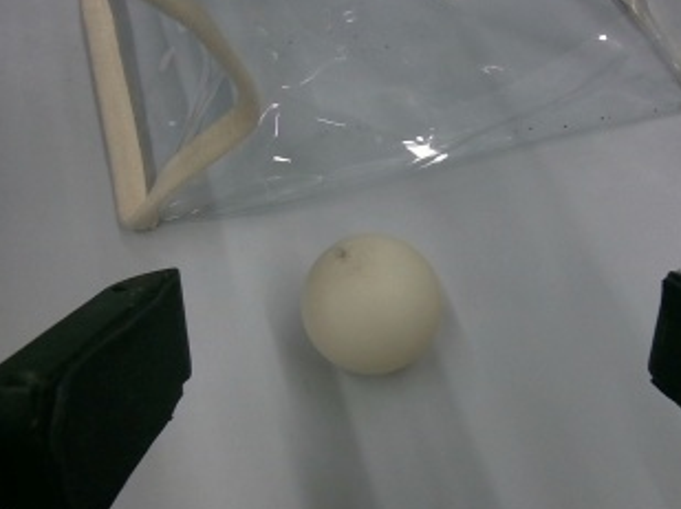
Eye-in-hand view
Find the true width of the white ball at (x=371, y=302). 3.7 centimeters
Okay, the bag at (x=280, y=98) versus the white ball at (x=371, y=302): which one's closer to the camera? the white ball
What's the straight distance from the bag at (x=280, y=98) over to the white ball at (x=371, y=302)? 11.3 centimeters
